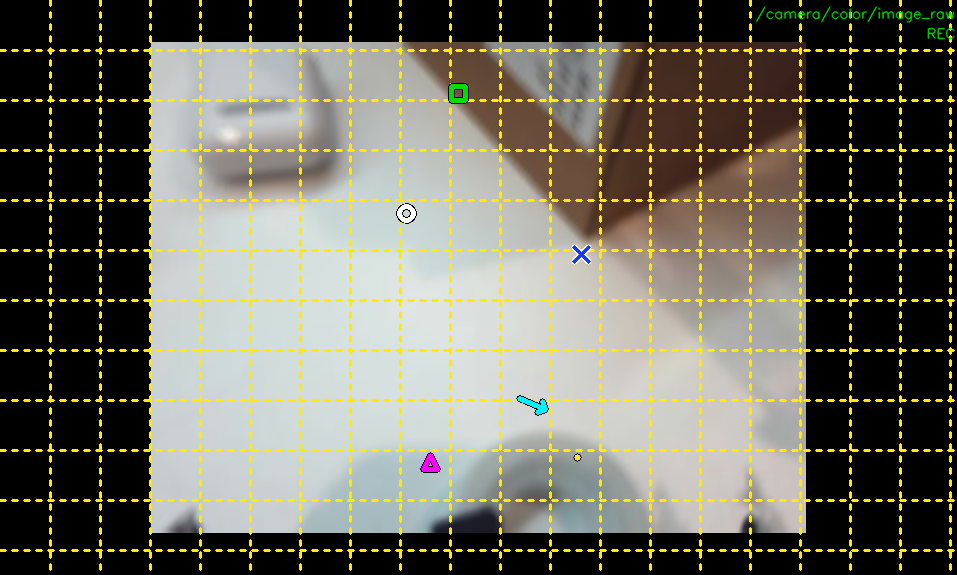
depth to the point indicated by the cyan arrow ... 19.0 cm.
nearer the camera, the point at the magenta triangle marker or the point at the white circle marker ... The point at the magenta triangle marker.
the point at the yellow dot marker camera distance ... 17.8 cm.
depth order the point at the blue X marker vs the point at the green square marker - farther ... The point at the green square marker.
